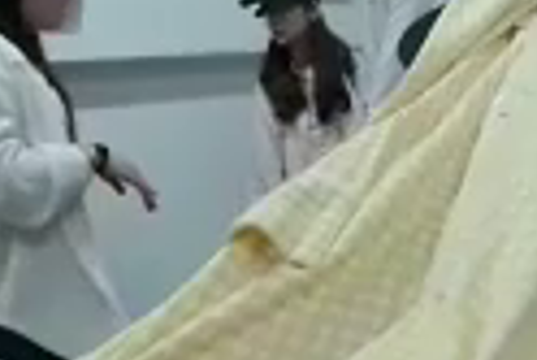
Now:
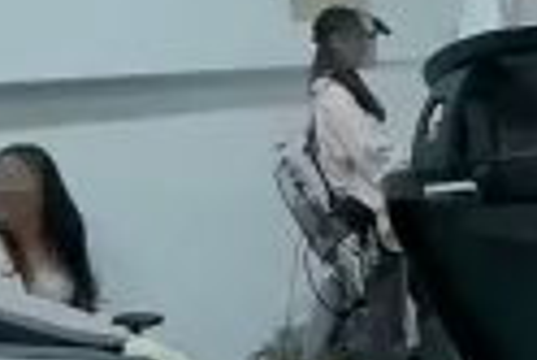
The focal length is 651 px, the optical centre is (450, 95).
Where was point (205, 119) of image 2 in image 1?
[172, 108]
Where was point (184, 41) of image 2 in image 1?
[148, 23]
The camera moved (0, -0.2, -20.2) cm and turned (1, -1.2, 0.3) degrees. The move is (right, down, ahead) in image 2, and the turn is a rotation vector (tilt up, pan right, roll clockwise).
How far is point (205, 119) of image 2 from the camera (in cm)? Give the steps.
Same point in image 1: (172, 108)
Lens distortion: too large to triangulate
Depth ≈ 268.8 cm
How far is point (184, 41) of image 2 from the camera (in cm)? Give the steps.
Same point in image 1: (148, 23)
Lens distortion: too large to triangulate
Depth ≈ 264.0 cm
